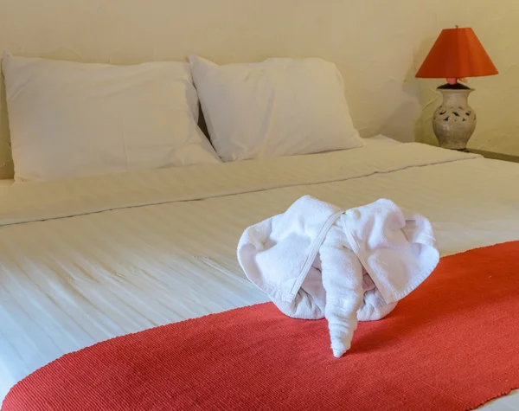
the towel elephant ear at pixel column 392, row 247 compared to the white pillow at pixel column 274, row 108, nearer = The towel elephant ear.
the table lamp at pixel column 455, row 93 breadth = 1 foot.
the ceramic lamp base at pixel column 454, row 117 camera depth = 13 feet.
